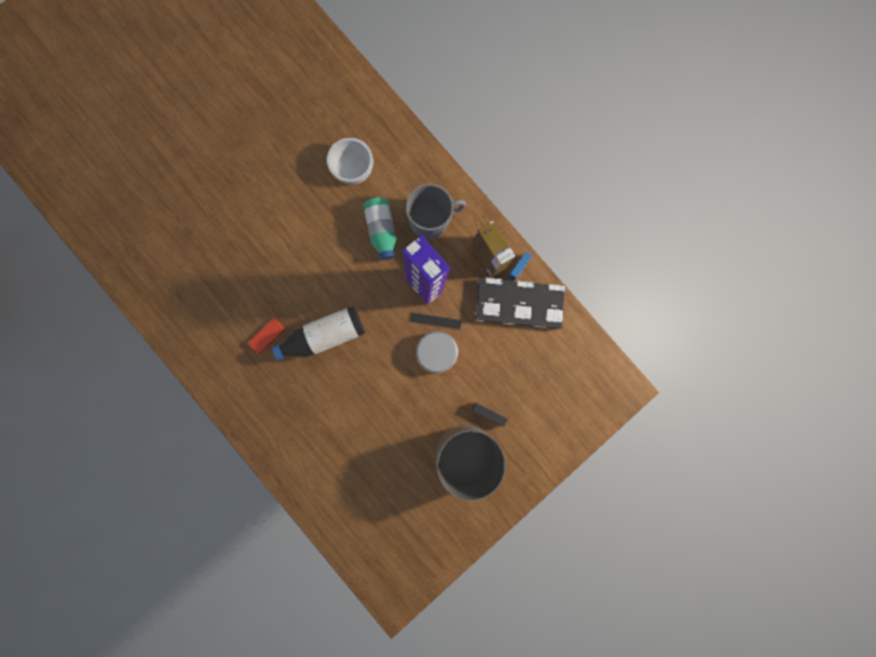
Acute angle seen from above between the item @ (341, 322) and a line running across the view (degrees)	23
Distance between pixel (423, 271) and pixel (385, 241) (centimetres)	23.5
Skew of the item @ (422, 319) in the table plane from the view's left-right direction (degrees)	9
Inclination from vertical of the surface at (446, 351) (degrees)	90
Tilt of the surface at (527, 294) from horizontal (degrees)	0
